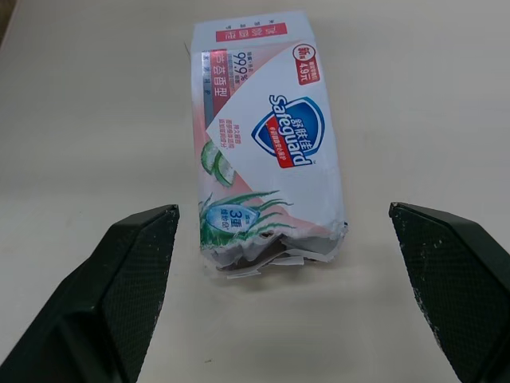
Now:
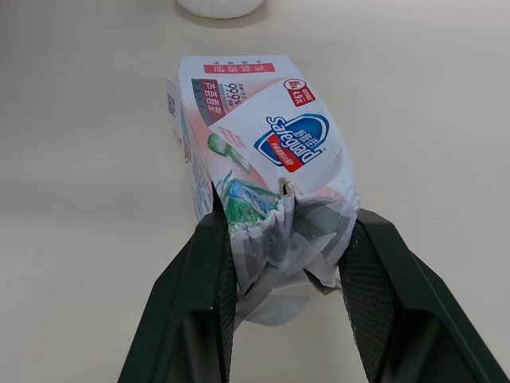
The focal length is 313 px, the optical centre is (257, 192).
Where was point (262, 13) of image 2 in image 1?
out of view
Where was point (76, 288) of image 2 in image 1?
hidden
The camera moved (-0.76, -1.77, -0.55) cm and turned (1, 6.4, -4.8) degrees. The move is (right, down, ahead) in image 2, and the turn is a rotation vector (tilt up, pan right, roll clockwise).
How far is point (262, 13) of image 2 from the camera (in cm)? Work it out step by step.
In image 1: out of view, so can't triangulate
Depth ≈ 22.7 cm
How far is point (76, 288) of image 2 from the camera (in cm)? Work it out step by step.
In image 1: hidden, so can't triangulate
Depth ≈ 12.1 cm
